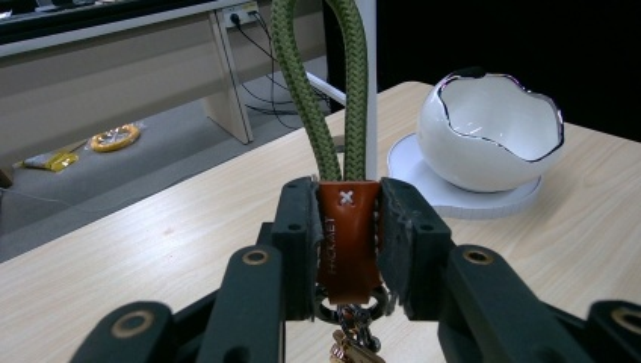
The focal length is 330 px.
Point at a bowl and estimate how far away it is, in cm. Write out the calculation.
Position in the image: (501, 155)
Endpoints: (425, 101), (550, 164)
Size in the image = sqrt((550 - 425)^2 + (164 - 101)^2) = 140 px
Physical size ≈ 12.2 cm
Depth = focal length * physical size / size in the image = 330 * 12.2 / 140 = 28.8 cm
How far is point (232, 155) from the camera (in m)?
1.94
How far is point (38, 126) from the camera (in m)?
1.35
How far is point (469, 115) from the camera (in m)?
0.36
